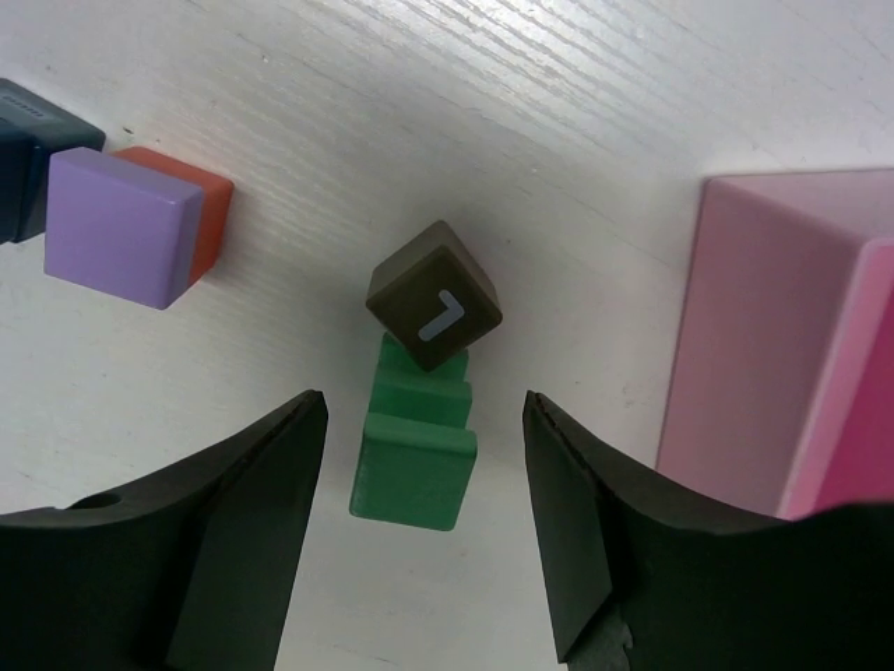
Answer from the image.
Distance, the green stepped block near 416,450 to the lilac block near 122,220 (cm)?
8.9 cm
How wide must the gripper open to fit around the green stepped block near 416,450 (cm)?
3.0 cm
What's the distance to the lilac block near 122,220 from the camera position (cm)?
12.6 cm
How far away from the viewer does the green stepped block near 416,450 sit (cm)?
14.0 cm
I'd like the distance from the camera to the pink tray near 780,418. (in cm)
13.3 cm
